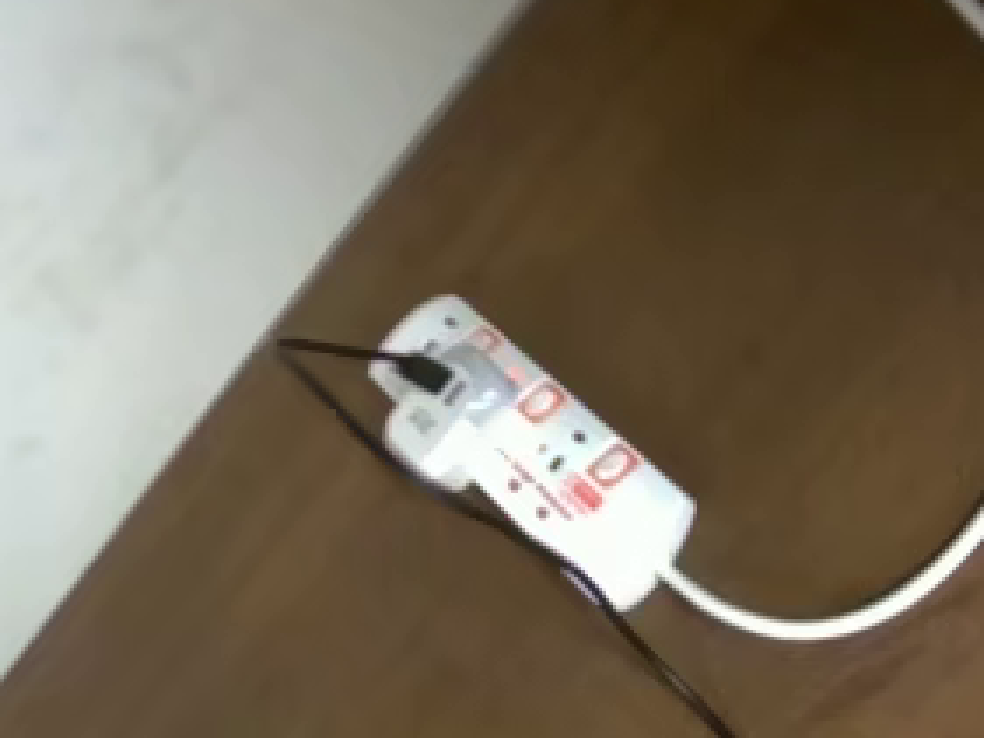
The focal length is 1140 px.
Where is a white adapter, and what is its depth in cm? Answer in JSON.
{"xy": [499, 431], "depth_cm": 57.1}
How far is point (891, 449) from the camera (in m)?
0.50
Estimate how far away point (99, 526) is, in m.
0.74
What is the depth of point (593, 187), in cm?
61.9
